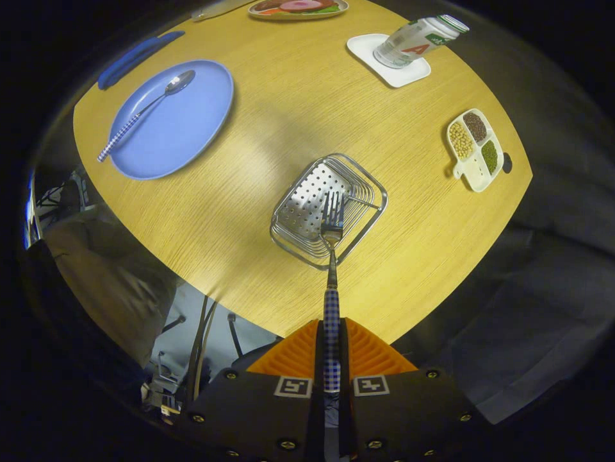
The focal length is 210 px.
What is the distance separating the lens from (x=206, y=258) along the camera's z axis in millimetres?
271

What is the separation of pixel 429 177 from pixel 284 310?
337 millimetres

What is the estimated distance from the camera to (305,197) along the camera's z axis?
0.858ft

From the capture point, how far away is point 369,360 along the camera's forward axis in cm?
8.0

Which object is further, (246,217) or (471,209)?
(471,209)

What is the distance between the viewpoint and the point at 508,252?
1.416 ft

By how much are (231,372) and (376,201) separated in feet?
0.914

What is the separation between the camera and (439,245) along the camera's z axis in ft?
1.046

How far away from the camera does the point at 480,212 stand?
1.022ft

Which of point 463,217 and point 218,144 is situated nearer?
point 218,144

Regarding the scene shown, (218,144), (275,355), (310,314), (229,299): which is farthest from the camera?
(310,314)

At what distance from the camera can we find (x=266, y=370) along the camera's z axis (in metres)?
0.076

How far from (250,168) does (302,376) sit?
250 millimetres

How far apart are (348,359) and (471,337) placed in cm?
62.7

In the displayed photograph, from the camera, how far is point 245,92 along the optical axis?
0.215 metres

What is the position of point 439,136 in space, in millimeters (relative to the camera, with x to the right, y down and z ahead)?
(210, -184, 263)

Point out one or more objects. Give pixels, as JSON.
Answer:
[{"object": "wire cutlery holder", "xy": [307, 201]}, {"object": "fork", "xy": [332, 256]}]

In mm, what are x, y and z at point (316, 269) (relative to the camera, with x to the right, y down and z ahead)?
(13, 64, 300)
